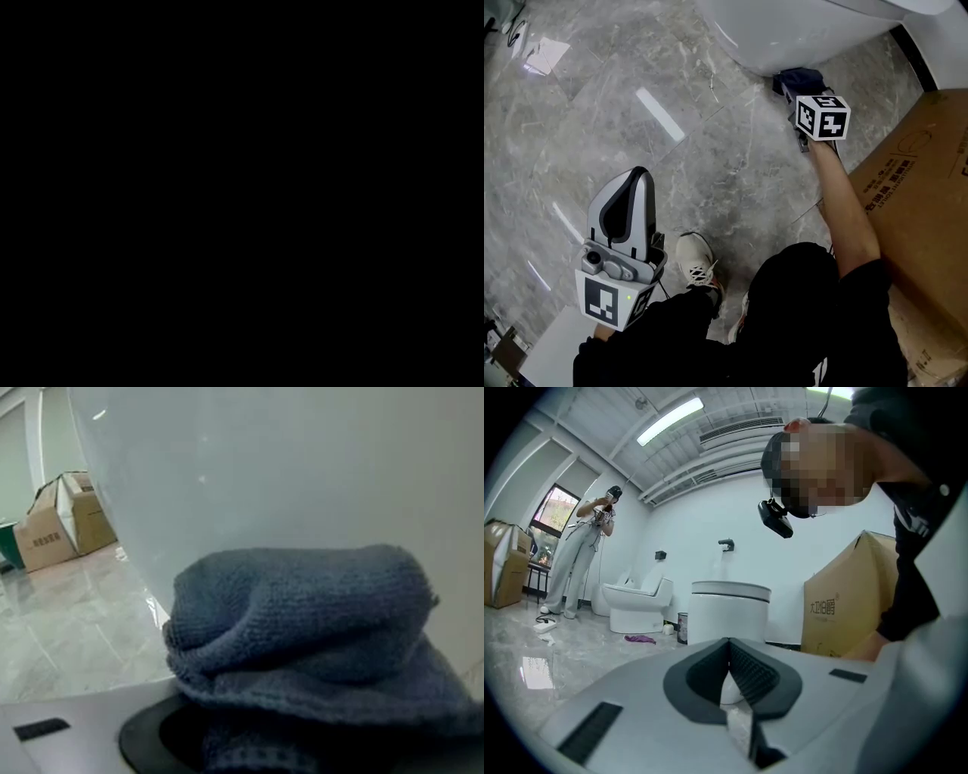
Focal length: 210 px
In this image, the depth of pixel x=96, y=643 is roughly 38 cm.
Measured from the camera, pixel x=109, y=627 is 42 cm away.
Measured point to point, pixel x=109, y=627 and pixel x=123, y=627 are 4 cm apart.
